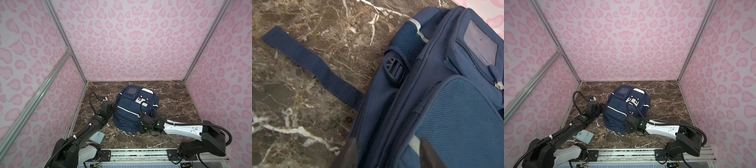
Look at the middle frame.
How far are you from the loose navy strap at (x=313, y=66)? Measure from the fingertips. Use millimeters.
~159 mm
